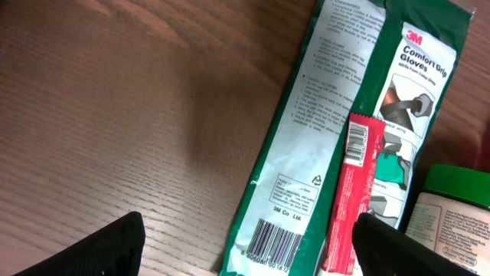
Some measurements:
Does the black printed barcode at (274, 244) lie to the right of the gripper in the frame?
[A] Yes
[B] No
A
Which lateral direction should the end effector move to line up with the white barcode label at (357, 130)?
[A] left
[B] right
B
Starting from the black printed barcode, which way in the image do you go to reach the white barcode label: up or down?
[A] up
[B] down
A
Would advancing the gripper 20 centimetres along its pointing direction leave the fingertips short of the point level with the black printed barcode?
[A] No
[B] Yes
A
